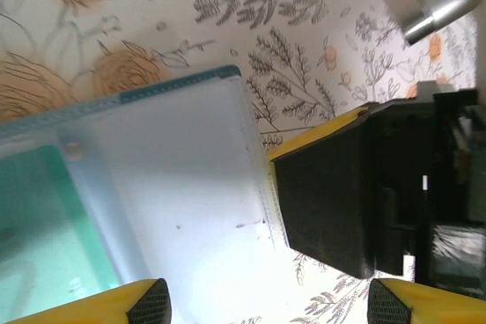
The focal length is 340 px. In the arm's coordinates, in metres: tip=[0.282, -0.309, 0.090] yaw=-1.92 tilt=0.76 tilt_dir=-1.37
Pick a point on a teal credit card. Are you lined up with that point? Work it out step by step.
Teal credit card: pixel (44, 256)
Going straight down, the gripper lands at: (173, 242)
Error right in the picture ≈ -0.046 m
Error up in the picture ≈ 0.004 m
Picture right, in the arm's axes = (cos(yaw), sin(yaw)) = (cos(-1.92), sin(-1.92)) = (-0.342, -0.940)
Picture up, in the arm's axes = (-sin(yaw), cos(yaw)) = (0.940, -0.342)
Move = error right × picture right + error up × picture up = -0.046 × (-0.342, -0.940) + 0.004 × (0.940, -0.342) = (0.019, 0.042) m
New position = tip + move = (0.282, -0.309) + (0.019, 0.042) = (0.301, -0.267) m
Distance to move = √(0.019² + 0.042²) = 0.046 m
Lined up (within 0.02 m)? 0.046 ≥ 0.02, so no
